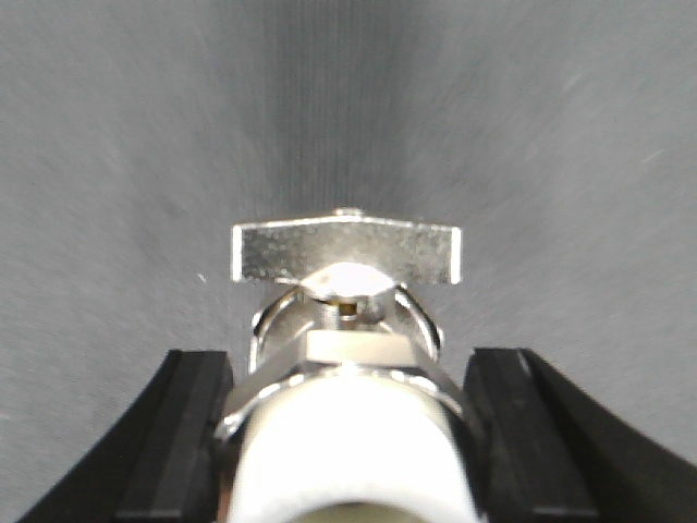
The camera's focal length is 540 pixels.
### Camera-wise, point (414, 392) or point (58, 85), which is closer?
Point (414, 392)

### Does the camera see point (393, 458) at a greater distance than the belt at pixel (545, 165)? (Y/N)
N

### Need depth of point (178, 74) from the camera. Roughly is fine. Write numbers in words.
Two hundred twelve millimetres

### Along the viewing direction, how far away is point (677, 410)? Roughly is fine. Write numbers in words.
Two hundred fifty-three millimetres

### Is point (326, 125) less than 130 millimetres out from the lens? (Y/N)
N

### How far from the camera would you say point (180, 244) is? Roughly is fine. Write numbers in words.
Two hundred twenty-seven millimetres

